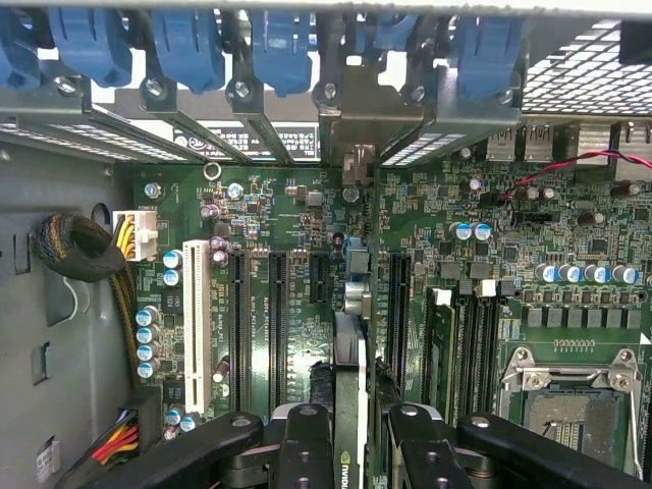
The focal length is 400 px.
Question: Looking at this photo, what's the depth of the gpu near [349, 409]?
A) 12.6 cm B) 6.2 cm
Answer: A)

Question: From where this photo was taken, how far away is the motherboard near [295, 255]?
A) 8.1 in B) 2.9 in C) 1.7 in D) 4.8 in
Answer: A)

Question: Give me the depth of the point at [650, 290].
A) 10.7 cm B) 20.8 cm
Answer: B)

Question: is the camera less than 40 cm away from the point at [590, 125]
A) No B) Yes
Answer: B)

